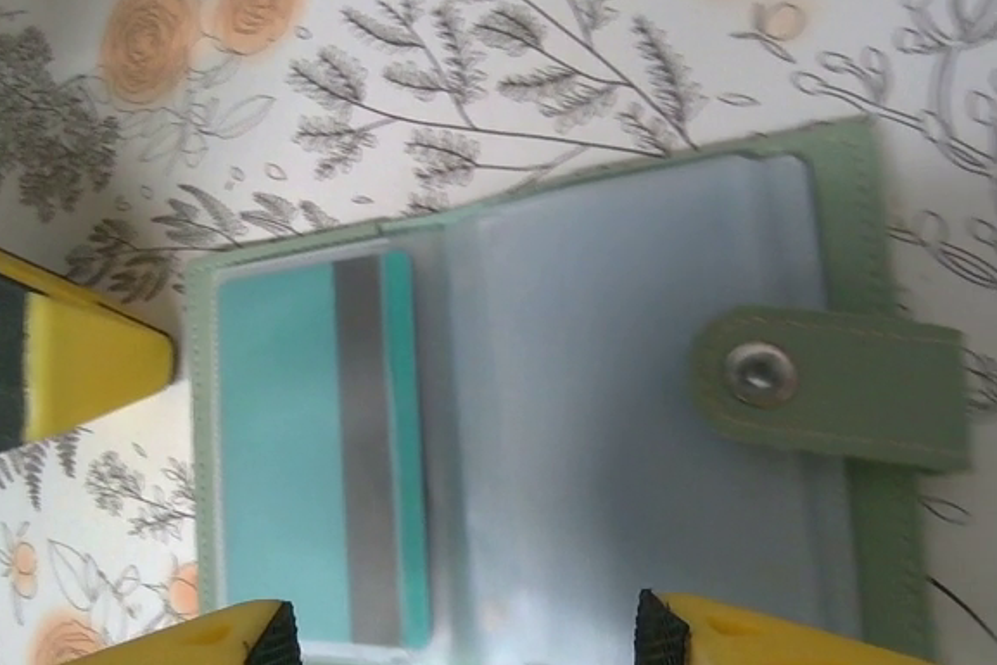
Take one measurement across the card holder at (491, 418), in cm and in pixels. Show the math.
Actual size ≈ 17.0 cm
Edge pixels: (198, 461), (962, 381)
Size in the image = √((962 − 198)² + (461 − 381)²) = 768 px
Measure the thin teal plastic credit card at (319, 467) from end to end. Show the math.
Actual size ≈ 8.6 cm
Edge pixels: (309, 264), (329, 642)
Size in the image = √((329 − 309)² + (642 − 264)²) = 379 px
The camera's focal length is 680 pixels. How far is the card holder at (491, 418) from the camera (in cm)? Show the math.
Distance = focal length × actual size / size in the image = 680 × 17.0 / 768 = 15.1 cm
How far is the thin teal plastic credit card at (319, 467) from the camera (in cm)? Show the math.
Distance = focal length × actual size / size in the image = 680 × 8.6 / 379 = 15.4 cm
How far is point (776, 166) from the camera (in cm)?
12.3
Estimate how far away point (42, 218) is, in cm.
21.7
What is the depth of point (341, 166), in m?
0.168
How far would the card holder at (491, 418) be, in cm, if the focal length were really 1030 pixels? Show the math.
Distance = focal length × actual size / size in the image = 1030 × 17.0 / 768 = 22.8 cm
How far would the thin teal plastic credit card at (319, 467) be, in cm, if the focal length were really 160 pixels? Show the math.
Distance = focal length × actual size / size in the image = 160 × 8.6 / 379 = 3.6 cm
